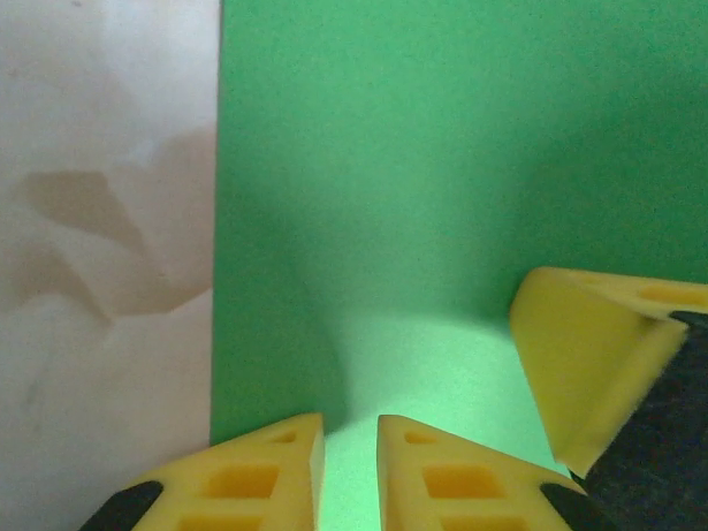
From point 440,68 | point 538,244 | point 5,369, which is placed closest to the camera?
point 5,369

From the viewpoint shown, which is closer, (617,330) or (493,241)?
(617,330)

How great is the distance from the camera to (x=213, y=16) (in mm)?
61

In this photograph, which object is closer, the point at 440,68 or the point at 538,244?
the point at 440,68

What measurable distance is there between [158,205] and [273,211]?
1.8 cm

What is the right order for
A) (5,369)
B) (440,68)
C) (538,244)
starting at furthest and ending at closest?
(538,244) → (440,68) → (5,369)

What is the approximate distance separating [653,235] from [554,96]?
48 millimetres

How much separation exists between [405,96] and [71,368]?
0.221 ft

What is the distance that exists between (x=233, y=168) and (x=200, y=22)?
20mm

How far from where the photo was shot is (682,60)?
10.3 centimetres

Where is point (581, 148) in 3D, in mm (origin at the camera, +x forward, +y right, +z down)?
(100, 50, -26)

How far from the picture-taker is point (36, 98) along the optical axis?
5.0cm

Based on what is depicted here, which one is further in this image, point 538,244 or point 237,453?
point 538,244

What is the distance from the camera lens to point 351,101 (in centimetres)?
7.6

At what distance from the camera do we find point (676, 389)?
6.5 cm

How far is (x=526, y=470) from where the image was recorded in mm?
68

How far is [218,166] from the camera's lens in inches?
2.61

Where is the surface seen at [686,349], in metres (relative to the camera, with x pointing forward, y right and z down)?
(0.064, 0.047, 0.012)

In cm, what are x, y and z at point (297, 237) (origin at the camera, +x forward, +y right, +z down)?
(7.8, -1.0, -0.5)

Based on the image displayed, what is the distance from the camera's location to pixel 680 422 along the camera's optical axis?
0.065 meters

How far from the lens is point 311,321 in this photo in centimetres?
8.4

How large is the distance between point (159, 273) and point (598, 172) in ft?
0.312

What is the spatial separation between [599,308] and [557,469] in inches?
2.81
